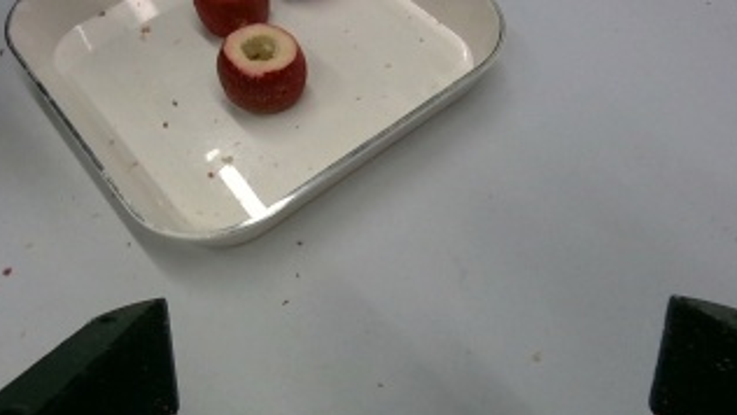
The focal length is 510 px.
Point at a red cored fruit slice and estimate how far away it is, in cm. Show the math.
Pixel: (262, 57)
Edge pixels: (224, 88), (299, 51)
Apparent size = sqrt((299 - 224)**2 + (88 - 51)**2) = 84 px
True size ~ 2.9 cm
Distance = focal length * true size / apparent size = 510 * 2.9 / 84 = 17.6 cm
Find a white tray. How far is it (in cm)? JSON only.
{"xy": [213, 169], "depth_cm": 17.8}
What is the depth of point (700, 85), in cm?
19.2
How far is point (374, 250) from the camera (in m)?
0.17
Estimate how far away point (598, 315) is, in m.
0.15
